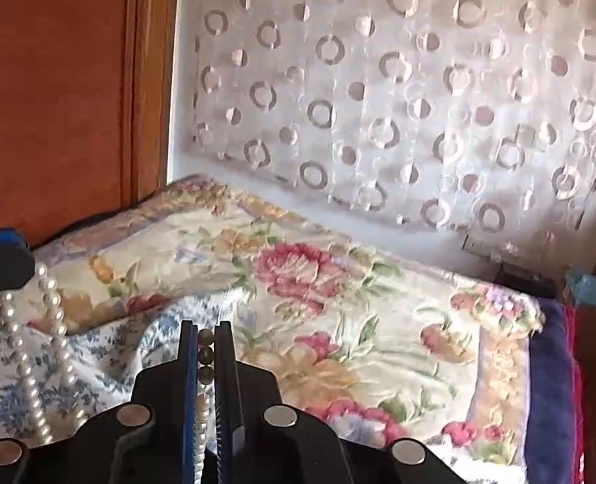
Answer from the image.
Of the spot at pixel column 437, row 29 and the spot at pixel column 221, row 97, which sits deeper in the scene? Answer in a sentence.
Of the spot at pixel column 437, row 29 and the spot at pixel column 221, row 97, the one farther from the camera is the spot at pixel column 221, row 97.
Depth-wise, the spot at pixel column 280, row 103 or the spot at pixel column 76, row 239: which comes first? Answer in a sentence.
Of the two, the spot at pixel column 280, row 103 and the spot at pixel column 76, row 239, the one nearest the camera is the spot at pixel column 76, row 239.
Camera distance of the spot at pixel column 477, row 455? Answer in a sentence.
Looking through the camera, the spot at pixel column 477, row 455 is about 0.71 m away.
Can you measure the spot at pixel column 177, row 379 to the spot at pixel column 221, row 97? Answer in a sentence.
Measured point to point, the spot at pixel column 177, row 379 and the spot at pixel column 221, row 97 are 2.23 m apart.
Estimate depth: the spot at pixel column 177, row 379. Answer in a sentence.
From where the picture was taken, the spot at pixel column 177, row 379 is about 0.09 m away.
